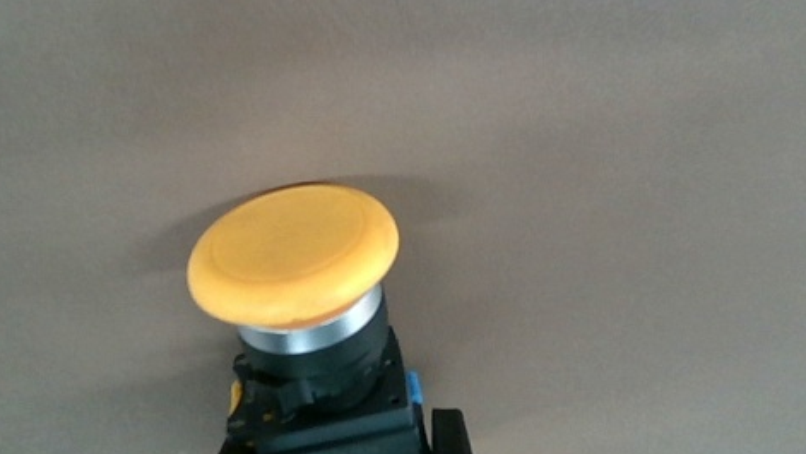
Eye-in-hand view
Measured from the camera, the yellow button at pixel (291, 257) is one hundred eighteen millimetres away.
To grasp the yellow button at pixel (291, 257), the gripper must open about thirty-seven millimetres.
